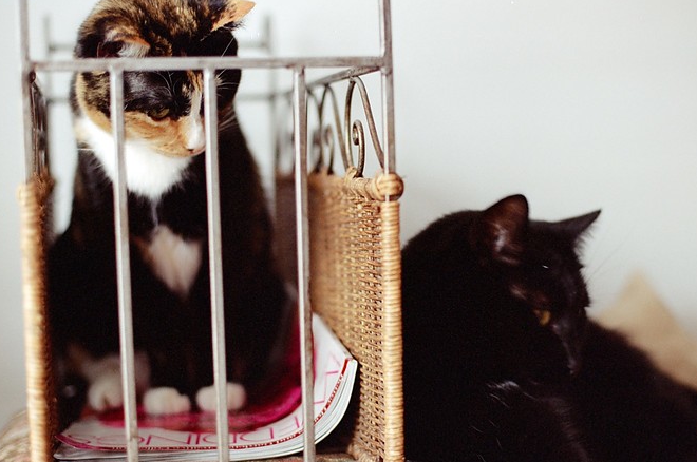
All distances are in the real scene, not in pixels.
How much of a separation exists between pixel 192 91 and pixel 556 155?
0.86m

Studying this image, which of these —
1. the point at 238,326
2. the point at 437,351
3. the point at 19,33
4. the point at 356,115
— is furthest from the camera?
the point at 356,115

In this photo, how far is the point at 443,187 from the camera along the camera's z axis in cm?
146

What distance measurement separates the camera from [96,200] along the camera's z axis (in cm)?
103

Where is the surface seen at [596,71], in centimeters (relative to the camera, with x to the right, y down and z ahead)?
(52, -34, 149)

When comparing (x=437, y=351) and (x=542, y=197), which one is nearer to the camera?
(x=437, y=351)

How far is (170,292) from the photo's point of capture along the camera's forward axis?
107cm

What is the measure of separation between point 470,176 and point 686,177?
1.65 feet

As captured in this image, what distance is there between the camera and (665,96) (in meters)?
1.52

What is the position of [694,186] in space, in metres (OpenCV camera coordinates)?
(0.77, -0.10, 1.55)

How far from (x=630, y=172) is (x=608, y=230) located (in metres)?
0.13

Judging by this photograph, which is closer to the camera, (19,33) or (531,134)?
(19,33)

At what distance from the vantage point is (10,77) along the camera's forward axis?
129 centimetres

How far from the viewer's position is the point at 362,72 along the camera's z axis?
0.88m

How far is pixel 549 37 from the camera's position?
4.80ft

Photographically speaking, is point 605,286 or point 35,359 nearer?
point 35,359

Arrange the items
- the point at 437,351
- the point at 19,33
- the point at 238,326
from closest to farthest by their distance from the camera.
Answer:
the point at 19,33, the point at 437,351, the point at 238,326

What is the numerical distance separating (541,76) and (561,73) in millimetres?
46

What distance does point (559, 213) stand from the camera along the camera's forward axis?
151 centimetres

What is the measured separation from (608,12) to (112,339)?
3.82 feet

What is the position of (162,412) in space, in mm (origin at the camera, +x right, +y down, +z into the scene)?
(-270, 264, 1035)

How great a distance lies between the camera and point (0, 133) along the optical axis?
1.29 m

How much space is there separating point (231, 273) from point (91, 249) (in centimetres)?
20
